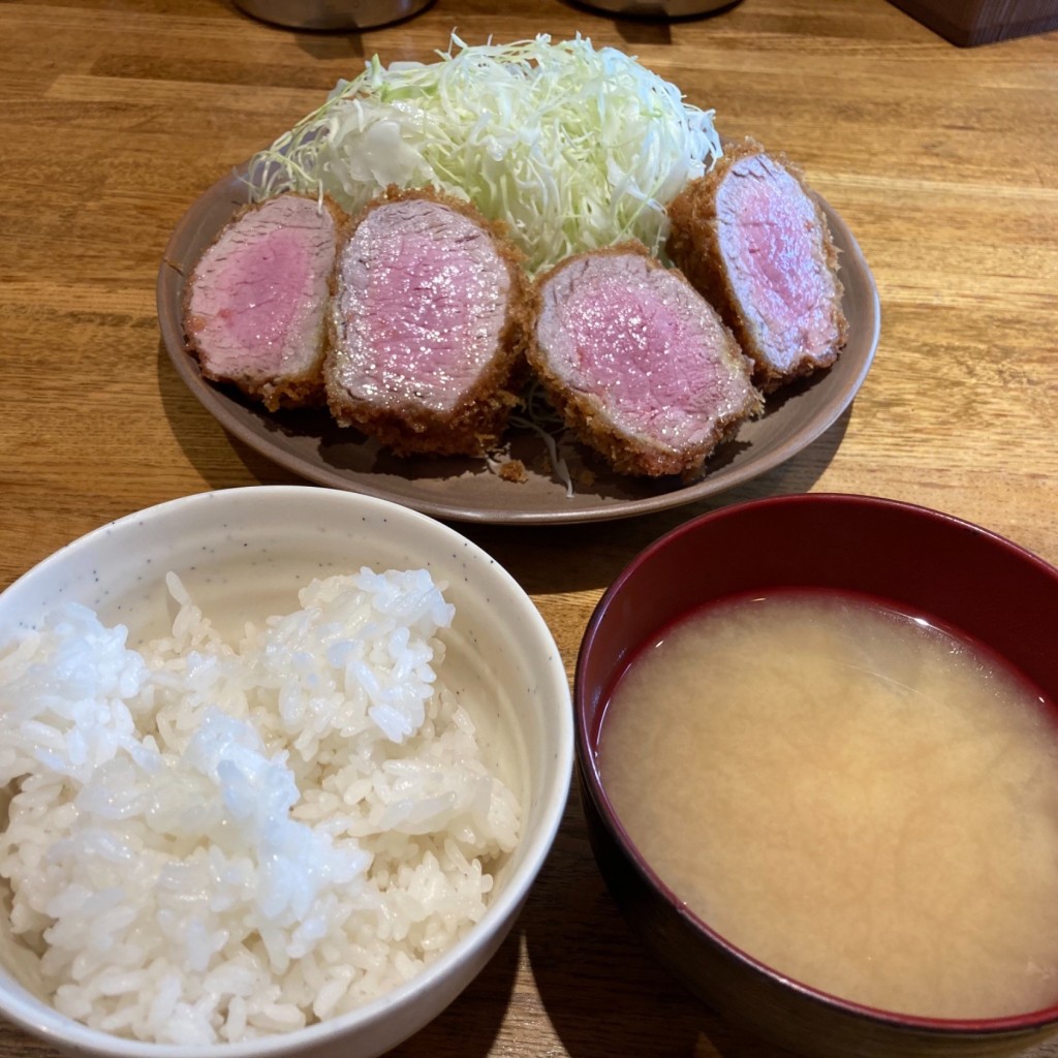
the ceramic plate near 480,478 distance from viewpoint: 17.0 inches
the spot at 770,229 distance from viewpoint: 19.0 inches
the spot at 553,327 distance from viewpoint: 17.5 inches
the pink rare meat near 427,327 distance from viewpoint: 17.6 inches
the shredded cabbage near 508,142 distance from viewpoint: 19.4 inches
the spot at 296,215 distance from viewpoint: 19.1 inches
